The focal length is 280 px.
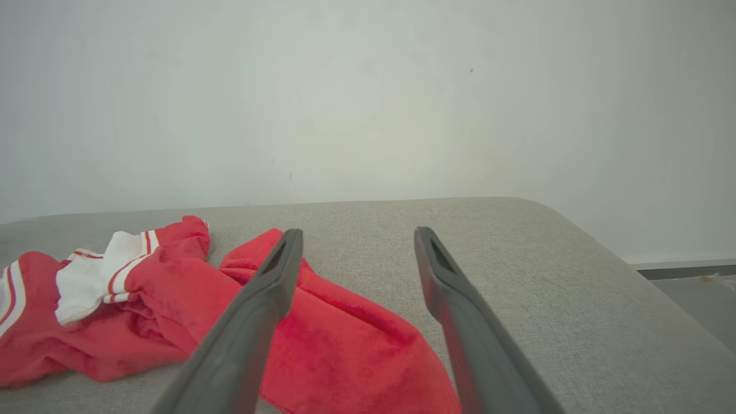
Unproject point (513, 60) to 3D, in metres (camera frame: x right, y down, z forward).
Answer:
(0.273, -0.319, 0.528)

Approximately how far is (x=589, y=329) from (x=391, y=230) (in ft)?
0.751

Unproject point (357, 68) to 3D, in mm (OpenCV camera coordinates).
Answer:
(-20, -307, 540)

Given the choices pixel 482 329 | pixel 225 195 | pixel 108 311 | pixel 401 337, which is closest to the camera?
pixel 482 329

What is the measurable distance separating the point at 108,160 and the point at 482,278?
0.805 meters

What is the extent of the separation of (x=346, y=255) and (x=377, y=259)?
3.7 cm

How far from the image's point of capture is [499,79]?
0.542 m

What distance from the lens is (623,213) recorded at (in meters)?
0.650

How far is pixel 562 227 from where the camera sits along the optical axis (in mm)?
395

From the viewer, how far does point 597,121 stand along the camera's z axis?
0.567 meters

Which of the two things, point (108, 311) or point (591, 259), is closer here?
point (108, 311)

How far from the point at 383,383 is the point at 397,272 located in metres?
0.139

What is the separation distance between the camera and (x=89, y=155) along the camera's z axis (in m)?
0.621

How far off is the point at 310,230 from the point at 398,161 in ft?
1.009

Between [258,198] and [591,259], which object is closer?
[591,259]

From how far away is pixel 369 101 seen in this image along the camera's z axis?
1.853 feet

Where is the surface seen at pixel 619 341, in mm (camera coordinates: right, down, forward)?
(208, 93, 227)

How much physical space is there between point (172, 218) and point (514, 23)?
2.228 feet

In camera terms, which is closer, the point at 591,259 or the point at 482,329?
the point at 482,329

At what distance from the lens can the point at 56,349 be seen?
0.656 feet

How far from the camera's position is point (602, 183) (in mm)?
621

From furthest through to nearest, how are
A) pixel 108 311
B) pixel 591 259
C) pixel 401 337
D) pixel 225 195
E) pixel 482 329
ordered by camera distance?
1. pixel 225 195
2. pixel 591 259
3. pixel 108 311
4. pixel 401 337
5. pixel 482 329

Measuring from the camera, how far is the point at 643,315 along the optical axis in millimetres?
250
